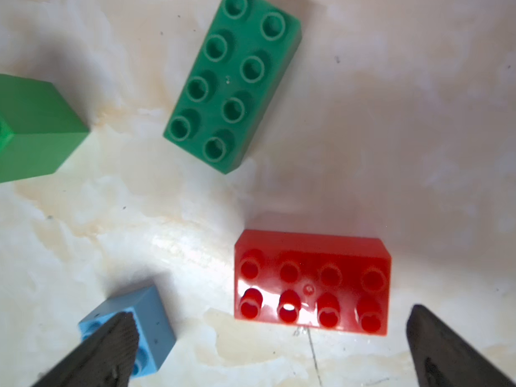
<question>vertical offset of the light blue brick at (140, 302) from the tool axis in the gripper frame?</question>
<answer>down 2.6 cm</answer>
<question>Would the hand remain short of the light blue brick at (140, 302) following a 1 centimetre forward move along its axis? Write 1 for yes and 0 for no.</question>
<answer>1</answer>
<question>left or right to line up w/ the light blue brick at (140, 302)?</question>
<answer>left</answer>
